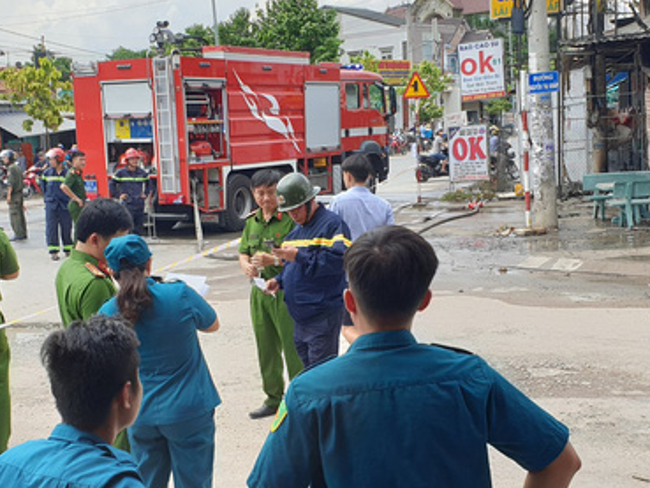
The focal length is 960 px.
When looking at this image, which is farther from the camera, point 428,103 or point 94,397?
point 428,103

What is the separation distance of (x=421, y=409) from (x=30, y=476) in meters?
0.90

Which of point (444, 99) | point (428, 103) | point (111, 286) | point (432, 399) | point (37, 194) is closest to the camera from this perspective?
point (432, 399)

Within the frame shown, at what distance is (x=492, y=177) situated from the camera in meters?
23.7

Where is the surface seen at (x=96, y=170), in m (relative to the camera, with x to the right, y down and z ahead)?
(-4.30, -1.38, 18.00)

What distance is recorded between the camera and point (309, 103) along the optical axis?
2066 centimetres

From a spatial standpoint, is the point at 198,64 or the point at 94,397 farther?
the point at 198,64

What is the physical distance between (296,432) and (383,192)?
25638 millimetres

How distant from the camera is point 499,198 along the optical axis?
74.8 feet

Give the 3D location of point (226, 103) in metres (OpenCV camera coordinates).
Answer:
(-1.81, -2.58, 17.72)

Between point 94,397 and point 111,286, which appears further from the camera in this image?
point 111,286

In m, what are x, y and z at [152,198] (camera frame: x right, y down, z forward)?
(-3.12, -0.82, 17.31)

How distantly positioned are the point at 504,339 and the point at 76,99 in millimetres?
11684

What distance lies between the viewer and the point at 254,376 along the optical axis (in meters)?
8.05

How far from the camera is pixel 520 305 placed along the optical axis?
10.5m

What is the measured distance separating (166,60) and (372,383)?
1508 cm

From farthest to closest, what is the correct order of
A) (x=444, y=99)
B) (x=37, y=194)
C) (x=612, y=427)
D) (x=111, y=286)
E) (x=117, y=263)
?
(x=444, y=99) > (x=37, y=194) > (x=612, y=427) > (x=111, y=286) > (x=117, y=263)

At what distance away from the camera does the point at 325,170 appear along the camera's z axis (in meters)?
21.9

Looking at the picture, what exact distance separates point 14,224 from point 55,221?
111 inches

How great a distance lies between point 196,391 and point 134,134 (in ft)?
45.7

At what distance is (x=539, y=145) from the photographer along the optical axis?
52.4ft

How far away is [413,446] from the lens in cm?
220

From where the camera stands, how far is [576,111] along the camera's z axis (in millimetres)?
23193
